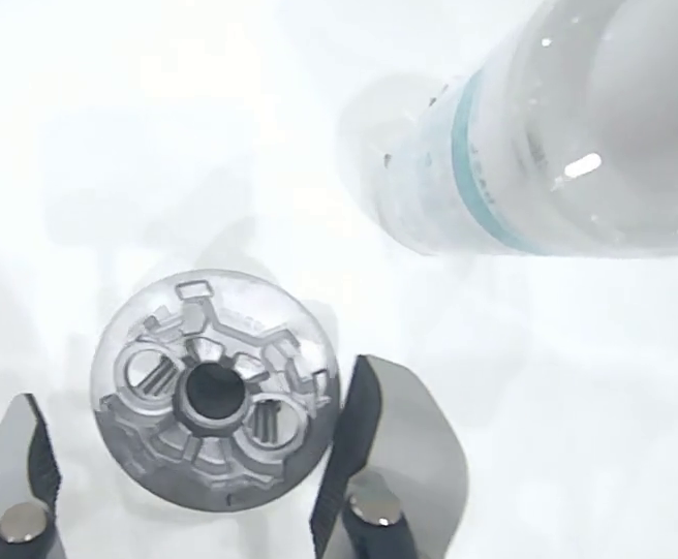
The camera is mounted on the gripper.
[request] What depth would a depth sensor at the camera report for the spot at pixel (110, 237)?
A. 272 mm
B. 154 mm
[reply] B
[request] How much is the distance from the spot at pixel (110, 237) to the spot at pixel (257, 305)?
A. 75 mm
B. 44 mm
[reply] A
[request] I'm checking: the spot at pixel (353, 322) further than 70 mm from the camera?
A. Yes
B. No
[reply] A
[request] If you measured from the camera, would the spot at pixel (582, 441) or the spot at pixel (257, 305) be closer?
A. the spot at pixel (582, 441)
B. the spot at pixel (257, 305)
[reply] B
